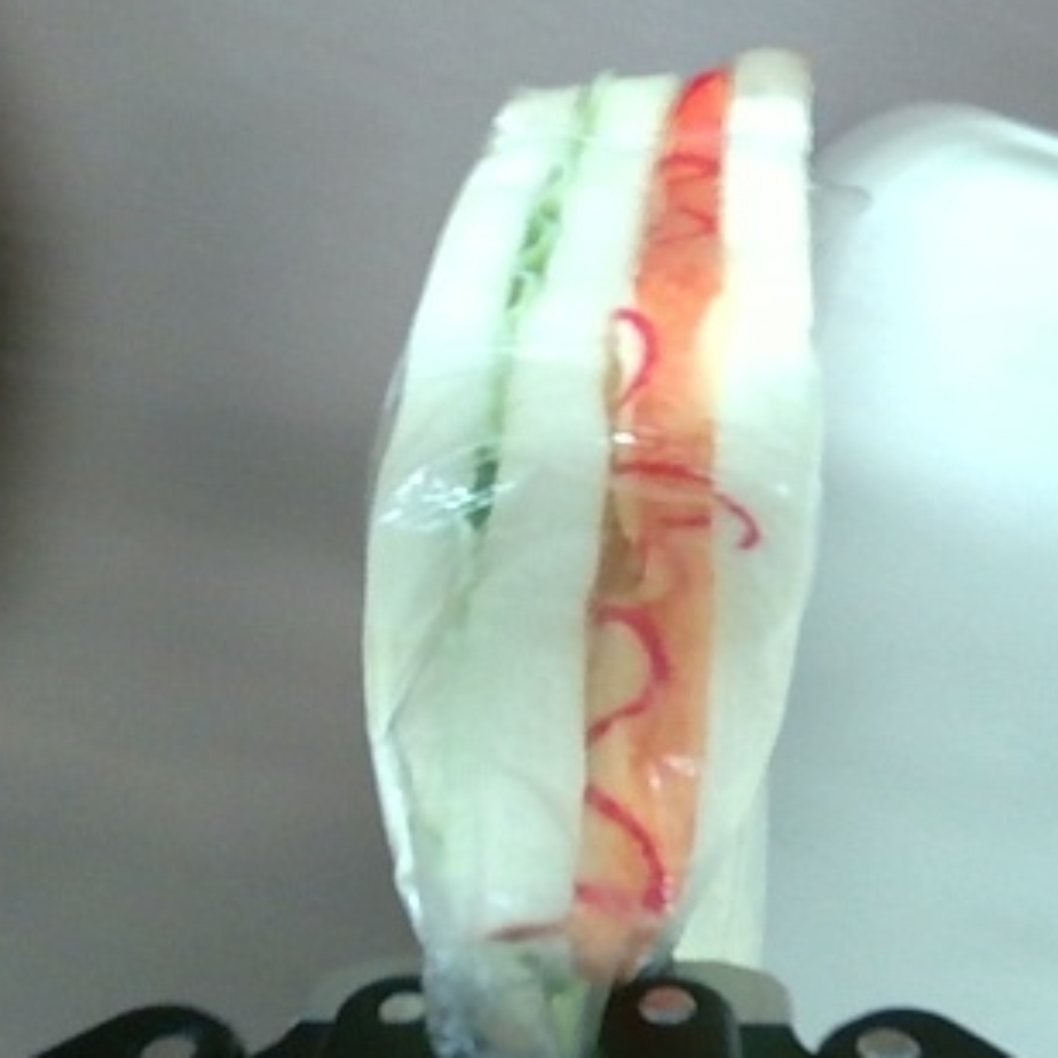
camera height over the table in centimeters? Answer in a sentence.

The camera is at 30.0 centimeters.

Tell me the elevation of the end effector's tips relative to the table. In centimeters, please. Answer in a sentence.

The drop is 14.9 centimeters.

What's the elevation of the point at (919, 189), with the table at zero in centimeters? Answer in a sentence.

Its height is 0.0 centimeters.

